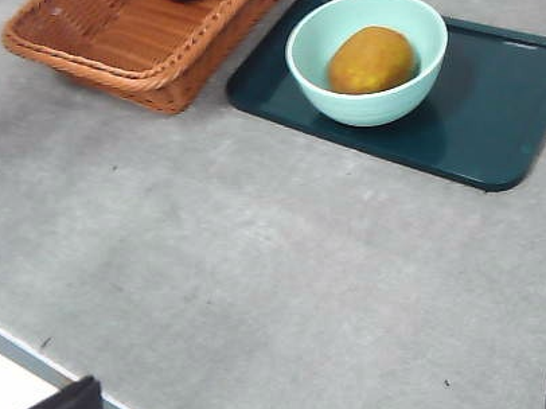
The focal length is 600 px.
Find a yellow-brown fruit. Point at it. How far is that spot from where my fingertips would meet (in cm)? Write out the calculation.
Where the fingertips would meet: at (329, 394), depth ≈ 12.3 cm
Yellow-brown fruit: at (371, 59), depth ≈ 45.9 cm
Ahead = object depth − fingertip depth = 45.9 − 12.3 = 33.6 cm
Right of the fingertips ≈ 3.5 cm
Down from the fingertips ≈ -17.2 cm
Total distance = √(ahead² + right² + down²) = √(33.6² + 3.5² + (-17.2)²) = 37.9 cm
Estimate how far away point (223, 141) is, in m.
0.502
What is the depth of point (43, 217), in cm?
48.2
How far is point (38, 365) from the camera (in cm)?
41.5
